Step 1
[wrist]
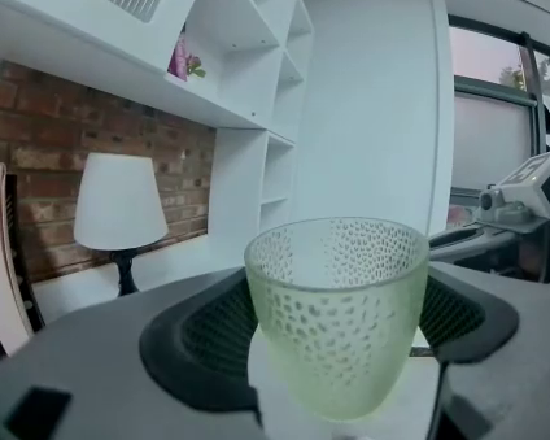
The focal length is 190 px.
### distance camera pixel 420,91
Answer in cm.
69.5

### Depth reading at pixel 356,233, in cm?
9.6

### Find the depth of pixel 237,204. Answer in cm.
73.0

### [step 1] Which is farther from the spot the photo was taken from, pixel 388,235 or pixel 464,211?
pixel 464,211

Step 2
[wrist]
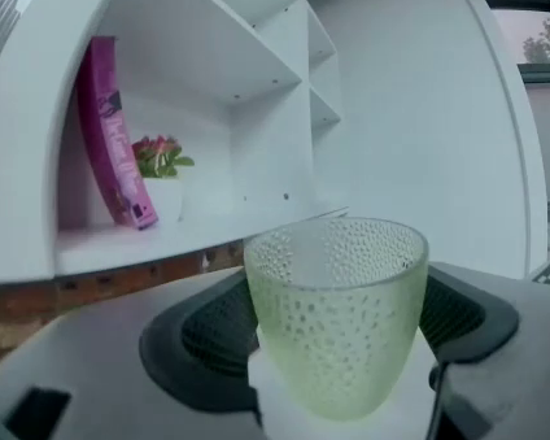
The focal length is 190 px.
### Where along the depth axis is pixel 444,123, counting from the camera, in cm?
51.1

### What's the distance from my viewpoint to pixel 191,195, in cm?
45.6

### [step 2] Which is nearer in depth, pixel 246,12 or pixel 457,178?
pixel 246,12

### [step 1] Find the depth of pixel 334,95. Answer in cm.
88.1

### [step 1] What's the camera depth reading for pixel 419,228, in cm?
85.9

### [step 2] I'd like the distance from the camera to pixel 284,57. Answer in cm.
40.6

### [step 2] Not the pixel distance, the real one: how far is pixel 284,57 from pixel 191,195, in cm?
41.7

